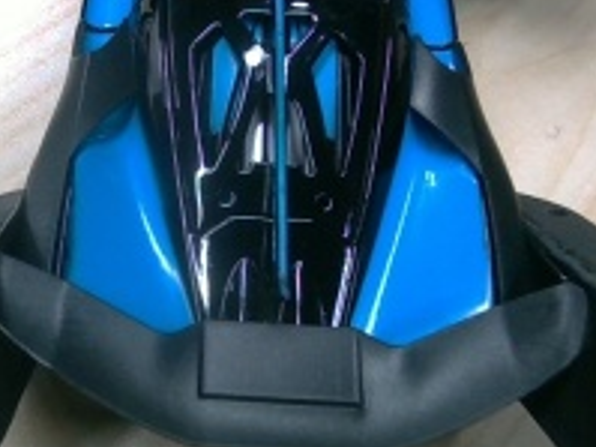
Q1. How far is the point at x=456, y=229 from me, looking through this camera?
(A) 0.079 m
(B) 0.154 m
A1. A

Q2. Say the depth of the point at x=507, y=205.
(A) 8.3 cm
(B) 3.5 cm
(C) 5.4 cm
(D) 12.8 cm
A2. A

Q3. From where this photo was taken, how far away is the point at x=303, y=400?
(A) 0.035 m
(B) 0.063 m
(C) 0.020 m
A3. B

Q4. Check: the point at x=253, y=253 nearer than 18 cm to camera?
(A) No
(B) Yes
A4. B

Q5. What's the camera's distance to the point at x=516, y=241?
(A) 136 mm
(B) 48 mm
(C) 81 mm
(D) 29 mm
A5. C

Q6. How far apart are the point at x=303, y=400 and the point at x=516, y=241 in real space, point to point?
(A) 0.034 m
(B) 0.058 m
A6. A

